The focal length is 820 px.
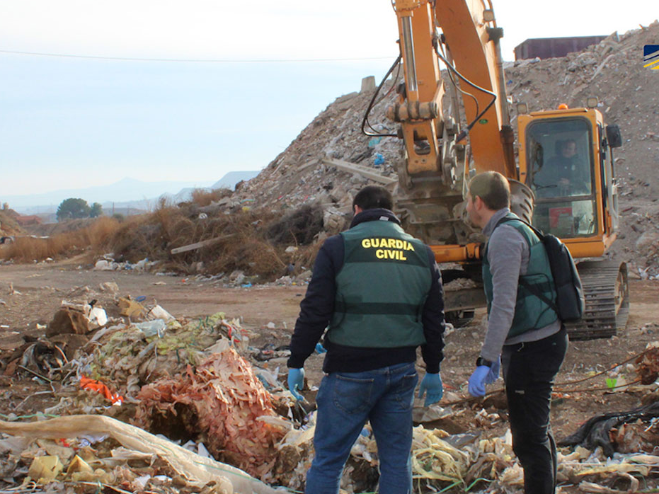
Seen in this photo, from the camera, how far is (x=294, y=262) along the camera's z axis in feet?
59.7

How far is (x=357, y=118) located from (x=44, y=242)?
11785 mm

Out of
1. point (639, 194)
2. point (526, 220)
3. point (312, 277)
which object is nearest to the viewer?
point (312, 277)

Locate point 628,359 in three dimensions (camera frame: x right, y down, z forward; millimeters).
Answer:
(2639, 995, 7104)

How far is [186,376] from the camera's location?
562 cm

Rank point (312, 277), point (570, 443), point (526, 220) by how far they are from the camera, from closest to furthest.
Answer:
point (312, 277) → point (526, 220) → point (570, 443)

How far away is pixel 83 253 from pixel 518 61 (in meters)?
16.8

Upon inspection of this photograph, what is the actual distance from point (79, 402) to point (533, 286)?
3.75 metres

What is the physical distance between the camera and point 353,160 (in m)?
25.9

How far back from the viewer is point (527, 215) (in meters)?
4.49

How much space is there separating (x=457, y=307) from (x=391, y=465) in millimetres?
5530

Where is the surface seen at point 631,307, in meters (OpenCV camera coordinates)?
(4.36, 0.88, 11.69)

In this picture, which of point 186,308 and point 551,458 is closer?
point 551,458

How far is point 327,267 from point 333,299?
0.14m

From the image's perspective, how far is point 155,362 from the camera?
615cm

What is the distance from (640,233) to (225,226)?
32.6 ft

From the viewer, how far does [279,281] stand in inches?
679

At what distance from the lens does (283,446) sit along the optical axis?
503cm

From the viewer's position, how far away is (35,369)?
7.54 metres

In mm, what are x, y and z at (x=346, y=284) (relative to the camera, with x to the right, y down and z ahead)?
(73, 162, 3464)

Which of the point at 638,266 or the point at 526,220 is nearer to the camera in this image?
the point at 526,220

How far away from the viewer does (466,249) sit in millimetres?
8465
